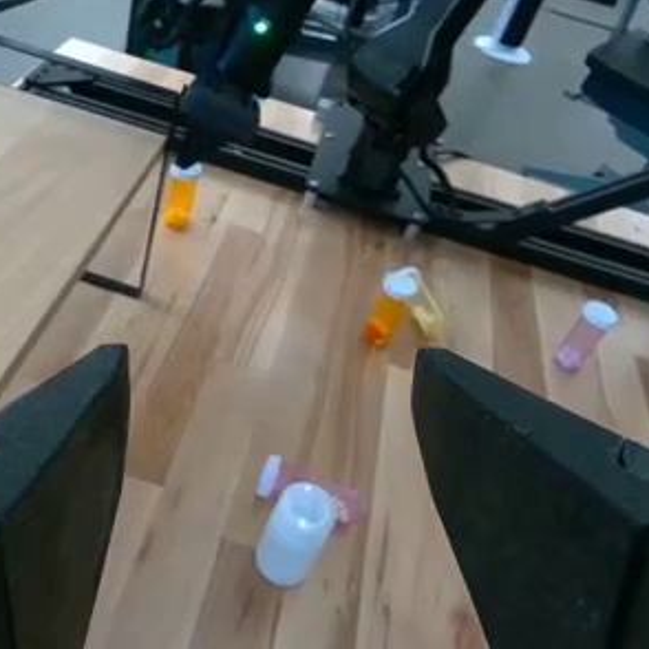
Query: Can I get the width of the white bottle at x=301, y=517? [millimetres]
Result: 31 millimetres
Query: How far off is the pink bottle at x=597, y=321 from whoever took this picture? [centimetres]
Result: 56.9 centimetres
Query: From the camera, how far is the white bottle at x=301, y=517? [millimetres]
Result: 383 millimetres
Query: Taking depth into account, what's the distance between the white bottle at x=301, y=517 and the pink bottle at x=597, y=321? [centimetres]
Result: 33.0 centimetres
